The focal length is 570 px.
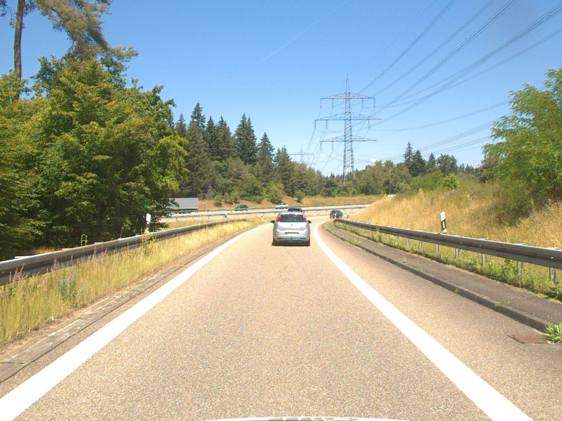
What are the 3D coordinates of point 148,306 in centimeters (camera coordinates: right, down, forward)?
(-209, 145, 900)

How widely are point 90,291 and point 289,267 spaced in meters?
7.15

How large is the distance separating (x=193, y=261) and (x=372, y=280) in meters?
6.10

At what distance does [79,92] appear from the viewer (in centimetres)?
1992

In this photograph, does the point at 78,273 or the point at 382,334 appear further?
the point at 78,273

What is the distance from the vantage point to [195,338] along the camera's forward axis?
687 cm

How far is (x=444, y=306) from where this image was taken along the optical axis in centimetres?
947

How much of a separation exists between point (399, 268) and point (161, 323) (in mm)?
9357

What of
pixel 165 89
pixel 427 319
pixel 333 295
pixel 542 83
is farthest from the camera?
pixel 165 89

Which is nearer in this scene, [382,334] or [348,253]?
[382,334]

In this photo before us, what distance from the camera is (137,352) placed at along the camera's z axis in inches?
240

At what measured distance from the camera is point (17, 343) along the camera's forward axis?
631cm

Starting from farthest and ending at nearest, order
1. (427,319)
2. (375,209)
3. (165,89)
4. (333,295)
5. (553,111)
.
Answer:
(375,209) → (165,89) → (553,111) → (333,295) → (427,319)

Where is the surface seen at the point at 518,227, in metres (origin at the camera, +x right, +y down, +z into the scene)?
(8.37, 0.57, 19.95)

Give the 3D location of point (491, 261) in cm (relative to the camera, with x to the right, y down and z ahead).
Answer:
(475, 110, 1279)

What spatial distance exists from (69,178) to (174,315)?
1389 cm

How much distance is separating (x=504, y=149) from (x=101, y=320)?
1688 cm

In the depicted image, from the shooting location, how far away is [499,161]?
21.5 meters

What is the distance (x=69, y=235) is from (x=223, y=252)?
216 inches

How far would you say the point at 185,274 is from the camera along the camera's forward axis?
13540 millimetres

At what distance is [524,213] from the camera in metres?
21.0

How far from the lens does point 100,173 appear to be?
846 inches

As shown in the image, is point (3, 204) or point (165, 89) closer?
point (3, 204)
